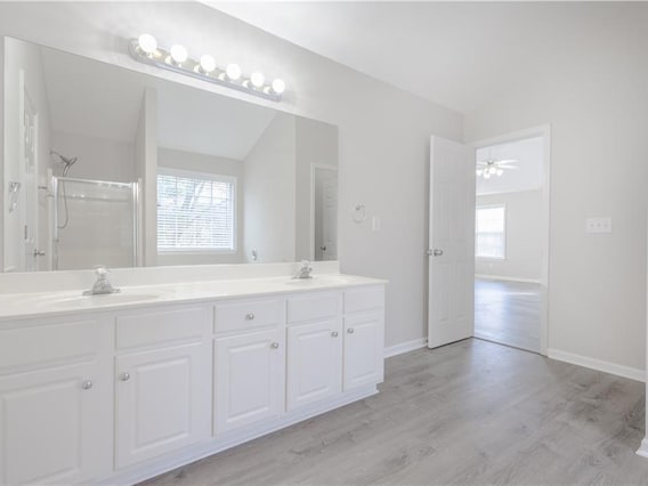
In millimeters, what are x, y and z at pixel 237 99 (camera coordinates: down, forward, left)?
(-936, 2262, 559)

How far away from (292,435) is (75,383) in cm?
105

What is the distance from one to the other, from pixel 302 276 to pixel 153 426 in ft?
4.04

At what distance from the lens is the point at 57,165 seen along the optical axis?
1.75 meters

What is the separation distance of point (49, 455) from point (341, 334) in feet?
4.55

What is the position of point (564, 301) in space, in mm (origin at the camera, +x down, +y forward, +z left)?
(512, 2888, -2092)

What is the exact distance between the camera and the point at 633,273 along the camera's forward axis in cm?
250

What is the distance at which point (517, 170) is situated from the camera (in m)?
7.03

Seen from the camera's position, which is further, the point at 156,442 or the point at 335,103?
the point at 335,103

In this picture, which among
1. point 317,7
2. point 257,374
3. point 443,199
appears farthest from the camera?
point 443,199

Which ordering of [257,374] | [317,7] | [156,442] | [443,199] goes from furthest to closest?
[443,199]
[317,7]
[257,374]
[156,442]

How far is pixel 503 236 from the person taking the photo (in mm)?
8557

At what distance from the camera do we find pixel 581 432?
1.79 metres

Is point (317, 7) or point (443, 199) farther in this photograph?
point (443, 199)

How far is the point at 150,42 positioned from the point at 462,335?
3.52m

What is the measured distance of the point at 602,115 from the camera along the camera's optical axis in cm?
264

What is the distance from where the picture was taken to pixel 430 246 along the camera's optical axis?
10.5 feet

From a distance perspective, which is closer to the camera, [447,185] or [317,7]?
[317,7]

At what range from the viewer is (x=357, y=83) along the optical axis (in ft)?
9.31

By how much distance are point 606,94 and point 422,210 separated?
1683mm

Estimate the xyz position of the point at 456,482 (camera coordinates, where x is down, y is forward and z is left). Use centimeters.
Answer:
(104, 146, -58)

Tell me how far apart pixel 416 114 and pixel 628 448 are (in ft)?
9.33

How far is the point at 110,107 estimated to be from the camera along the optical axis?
1875mm
